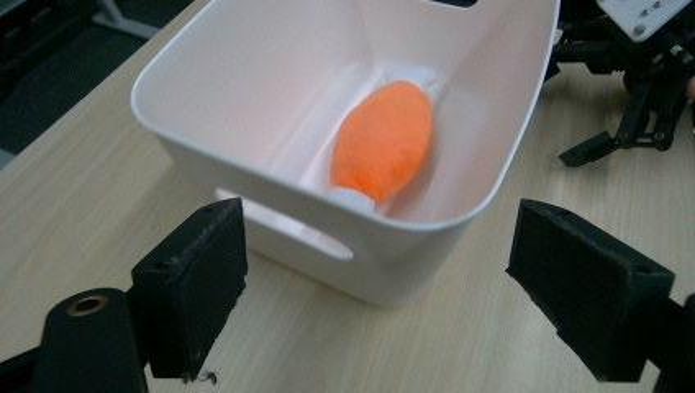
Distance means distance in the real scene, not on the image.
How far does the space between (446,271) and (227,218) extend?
0.736 feet

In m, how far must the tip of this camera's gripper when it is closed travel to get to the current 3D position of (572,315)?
0.056

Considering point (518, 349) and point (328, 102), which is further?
point (328, 102)

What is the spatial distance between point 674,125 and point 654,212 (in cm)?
7.4

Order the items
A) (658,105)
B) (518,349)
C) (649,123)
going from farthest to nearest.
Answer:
(649,123) > (658,105) > (518,349)

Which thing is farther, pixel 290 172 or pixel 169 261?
pixel 290 172

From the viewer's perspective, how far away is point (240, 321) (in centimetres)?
26.0

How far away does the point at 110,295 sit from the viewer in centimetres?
6.5

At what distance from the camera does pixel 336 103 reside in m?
0.361

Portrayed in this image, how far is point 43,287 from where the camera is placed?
28.0 cm

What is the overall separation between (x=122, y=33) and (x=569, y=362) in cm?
190.1

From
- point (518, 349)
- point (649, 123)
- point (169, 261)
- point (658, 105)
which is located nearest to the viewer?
point (169, 261)

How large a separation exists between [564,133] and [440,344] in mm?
240

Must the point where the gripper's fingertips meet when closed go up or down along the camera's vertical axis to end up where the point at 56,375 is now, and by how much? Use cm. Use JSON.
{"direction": "down", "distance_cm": 1.8}

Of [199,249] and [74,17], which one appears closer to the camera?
[199,249]

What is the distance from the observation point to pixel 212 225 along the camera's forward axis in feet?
0.268

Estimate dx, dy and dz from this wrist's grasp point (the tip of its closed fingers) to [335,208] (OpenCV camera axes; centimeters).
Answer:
(-1.5, -0.1, 4.3)

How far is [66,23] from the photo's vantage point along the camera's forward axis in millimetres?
1456

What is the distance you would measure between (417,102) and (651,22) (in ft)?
0.530

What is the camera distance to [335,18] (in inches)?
13.12

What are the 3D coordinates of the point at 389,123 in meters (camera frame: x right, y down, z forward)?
(0.033, -0.055, 0.272)

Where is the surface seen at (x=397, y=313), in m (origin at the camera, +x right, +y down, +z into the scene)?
(0.038, 0.087, 0.261)

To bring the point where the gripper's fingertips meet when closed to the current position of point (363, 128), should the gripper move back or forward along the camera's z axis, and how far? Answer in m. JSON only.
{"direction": "forward", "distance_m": 0.159}

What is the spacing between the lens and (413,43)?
0.349 metres

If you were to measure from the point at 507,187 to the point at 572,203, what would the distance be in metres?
0.055

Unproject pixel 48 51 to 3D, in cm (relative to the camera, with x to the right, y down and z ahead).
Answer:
(-120.9, -58.7, 143.1)

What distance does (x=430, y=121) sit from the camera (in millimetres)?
297
